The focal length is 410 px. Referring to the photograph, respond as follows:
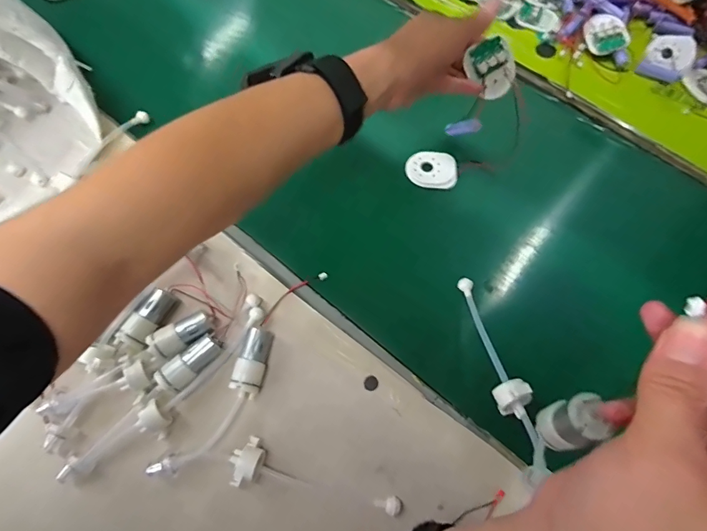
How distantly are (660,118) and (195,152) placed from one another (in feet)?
1.92

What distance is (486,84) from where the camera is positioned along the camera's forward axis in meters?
0.43

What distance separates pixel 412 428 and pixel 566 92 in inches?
18.03

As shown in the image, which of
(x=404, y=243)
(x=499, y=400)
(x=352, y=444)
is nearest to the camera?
(x=499, y=400)

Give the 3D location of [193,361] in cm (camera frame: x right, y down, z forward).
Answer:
(-14.7, 8.8, 37.8)

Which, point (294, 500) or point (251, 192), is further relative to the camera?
point (294, 500)

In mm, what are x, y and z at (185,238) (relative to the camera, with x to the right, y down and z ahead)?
(-102, -16, 250)

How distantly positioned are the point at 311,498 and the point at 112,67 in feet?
2.43

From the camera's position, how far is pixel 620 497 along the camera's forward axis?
6.21 inches

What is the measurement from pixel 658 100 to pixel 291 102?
1.702 feet

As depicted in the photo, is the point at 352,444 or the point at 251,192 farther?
the point at 352,444

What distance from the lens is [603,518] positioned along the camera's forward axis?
6.31 inches

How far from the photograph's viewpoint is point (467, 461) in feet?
1.13

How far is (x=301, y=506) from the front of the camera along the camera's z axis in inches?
13.67

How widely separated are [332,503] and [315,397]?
0.09m

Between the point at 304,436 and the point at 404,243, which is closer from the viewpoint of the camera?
the point at 304,436

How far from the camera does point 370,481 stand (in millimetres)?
354

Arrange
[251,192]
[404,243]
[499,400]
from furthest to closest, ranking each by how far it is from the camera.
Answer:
[404,243] > [499,400] > [251,192]

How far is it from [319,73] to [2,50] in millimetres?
364

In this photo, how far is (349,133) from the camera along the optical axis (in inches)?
13.32

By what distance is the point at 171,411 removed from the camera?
372mm

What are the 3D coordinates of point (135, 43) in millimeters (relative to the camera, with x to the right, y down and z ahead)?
(-364, -370, 683)

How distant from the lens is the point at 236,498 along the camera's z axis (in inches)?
13.69
